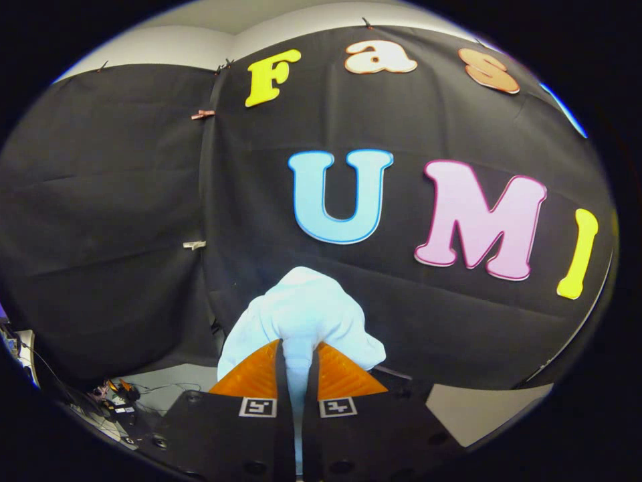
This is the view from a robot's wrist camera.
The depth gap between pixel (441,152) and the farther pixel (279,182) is 0.265 m.
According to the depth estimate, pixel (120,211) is 0.598 m from the camera.
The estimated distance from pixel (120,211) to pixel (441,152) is 1.121 m.
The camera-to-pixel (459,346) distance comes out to 0.489 m.
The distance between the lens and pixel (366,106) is 0.512 m.
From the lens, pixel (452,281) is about 0.499 m away.
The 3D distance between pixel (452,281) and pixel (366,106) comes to 0.603 m.
